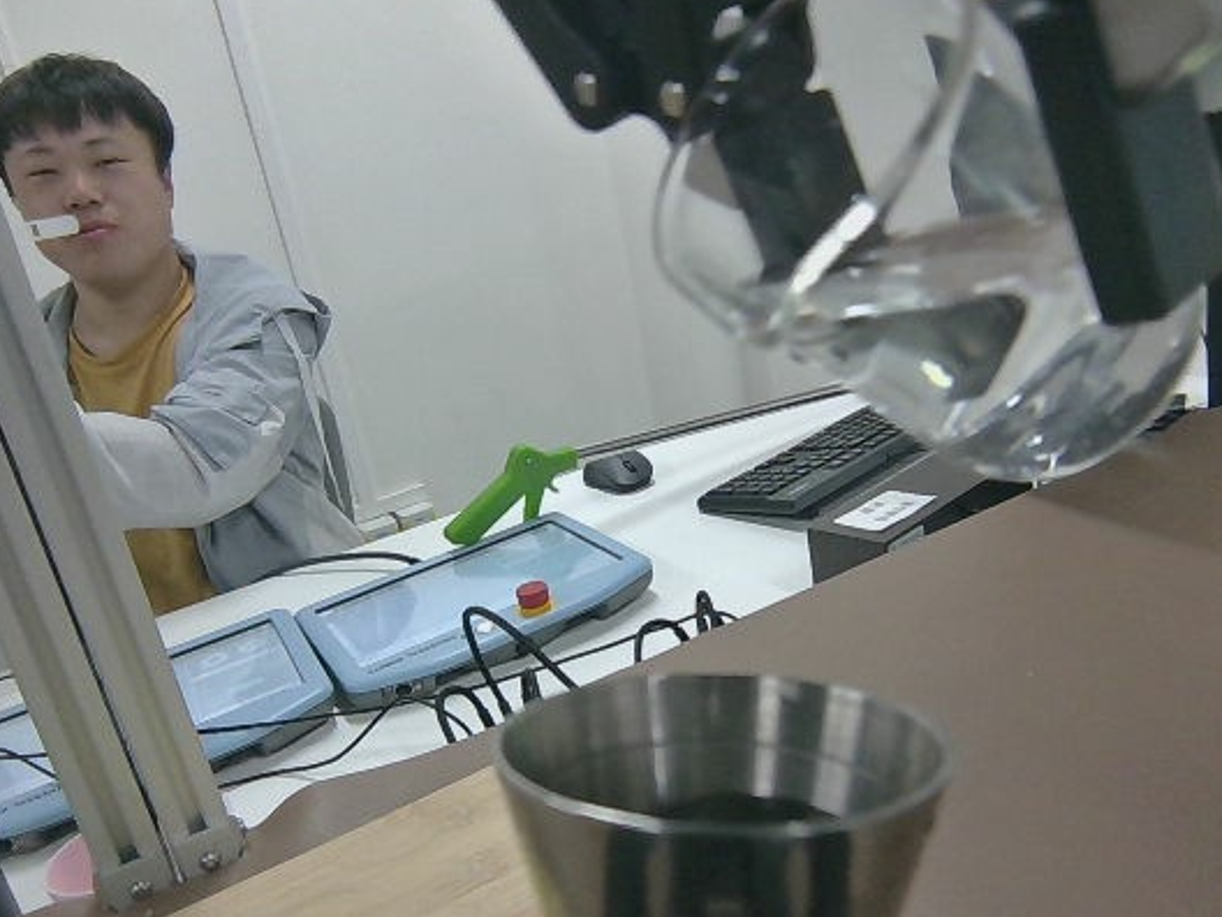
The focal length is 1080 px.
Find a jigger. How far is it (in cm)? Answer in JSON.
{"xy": [723, 830], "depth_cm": 9.4}
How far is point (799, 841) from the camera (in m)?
0.094
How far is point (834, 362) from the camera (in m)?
0.160
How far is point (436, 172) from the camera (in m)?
2.488
